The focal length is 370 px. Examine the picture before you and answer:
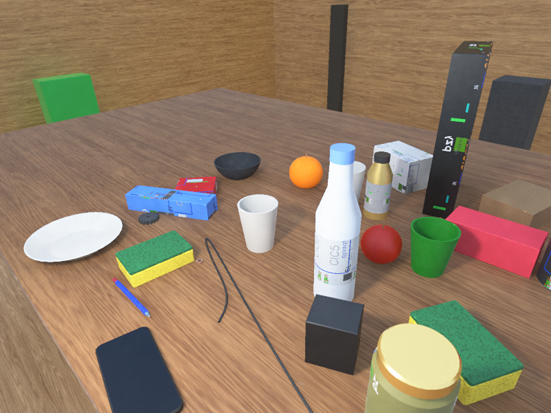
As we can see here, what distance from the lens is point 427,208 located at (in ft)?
2.45

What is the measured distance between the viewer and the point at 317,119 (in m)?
1.37

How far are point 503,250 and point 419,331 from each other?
1.213ft

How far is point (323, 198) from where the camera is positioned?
1.586ft

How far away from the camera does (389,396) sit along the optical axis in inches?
11.15

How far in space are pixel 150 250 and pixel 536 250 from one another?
599 mm

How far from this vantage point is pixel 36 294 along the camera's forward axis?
1.899 feet

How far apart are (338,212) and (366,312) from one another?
161mm

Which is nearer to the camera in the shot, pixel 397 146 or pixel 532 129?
pixel 397 146

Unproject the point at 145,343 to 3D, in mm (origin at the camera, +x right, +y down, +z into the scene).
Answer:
(-166, 176, 478)

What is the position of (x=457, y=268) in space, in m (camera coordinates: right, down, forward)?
(0.295, 0.101, 0.604)

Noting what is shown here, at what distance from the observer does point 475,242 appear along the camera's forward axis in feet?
2.01

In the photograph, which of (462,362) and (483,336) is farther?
(483,336)

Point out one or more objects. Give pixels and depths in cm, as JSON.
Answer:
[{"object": "bottle", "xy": [378, 187], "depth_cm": 70.9}, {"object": "pen", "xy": [131, 297], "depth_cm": 55.7}, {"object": "box", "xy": [407, 166], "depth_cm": 80.6}, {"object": "bowl", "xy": [237, 163], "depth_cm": 97.7}]

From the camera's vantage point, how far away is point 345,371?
1.441 ft

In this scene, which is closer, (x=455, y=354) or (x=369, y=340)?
(x=455, y=354)

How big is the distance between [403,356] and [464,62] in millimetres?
519

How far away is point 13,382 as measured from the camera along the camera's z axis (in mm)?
1218
